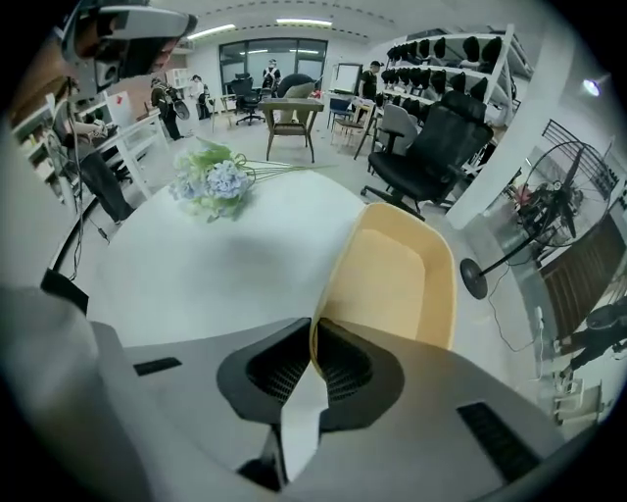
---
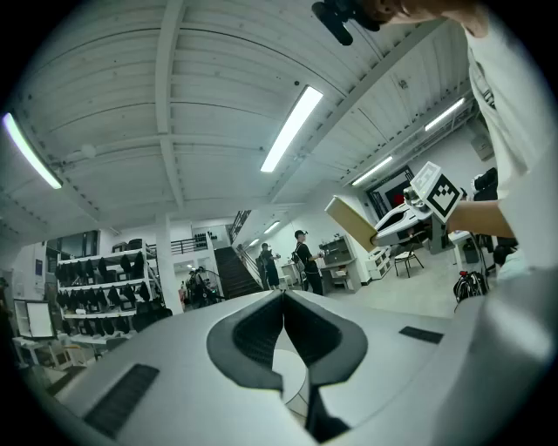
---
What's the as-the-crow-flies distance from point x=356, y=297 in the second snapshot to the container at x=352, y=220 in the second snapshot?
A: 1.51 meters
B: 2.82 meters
B: 2.82 meters

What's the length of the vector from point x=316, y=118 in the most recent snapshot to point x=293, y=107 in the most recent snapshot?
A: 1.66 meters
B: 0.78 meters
B: 0.78 meters

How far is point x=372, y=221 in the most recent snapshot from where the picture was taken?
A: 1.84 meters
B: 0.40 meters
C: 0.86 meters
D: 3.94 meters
D: 3.94 meters

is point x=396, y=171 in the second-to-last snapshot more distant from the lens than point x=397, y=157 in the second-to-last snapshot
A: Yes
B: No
B: No

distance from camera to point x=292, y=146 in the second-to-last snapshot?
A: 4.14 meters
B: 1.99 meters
B: 1.99 meters

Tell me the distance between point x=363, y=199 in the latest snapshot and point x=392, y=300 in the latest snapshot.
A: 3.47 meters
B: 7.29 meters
A: 3.47 meters

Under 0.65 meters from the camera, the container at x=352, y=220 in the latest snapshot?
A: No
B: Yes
B: Yes

